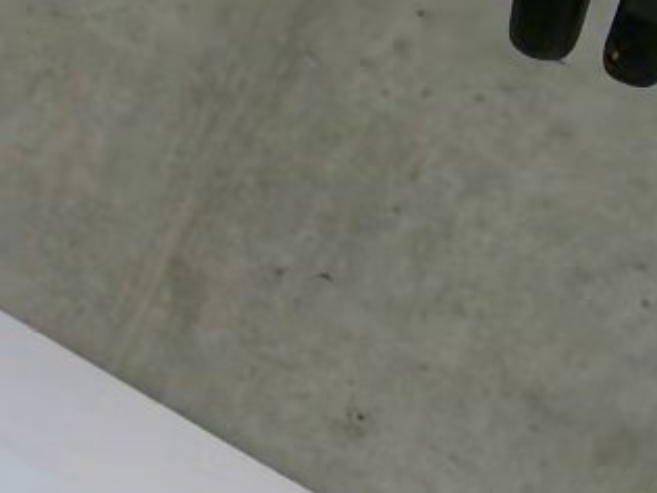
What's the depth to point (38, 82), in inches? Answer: 27.8in
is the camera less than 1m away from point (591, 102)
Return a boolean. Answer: true
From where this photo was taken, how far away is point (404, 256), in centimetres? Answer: 64.8cm
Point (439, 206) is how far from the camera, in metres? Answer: 0.639m
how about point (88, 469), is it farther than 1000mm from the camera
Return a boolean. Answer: false
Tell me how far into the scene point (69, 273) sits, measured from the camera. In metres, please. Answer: 0.714m
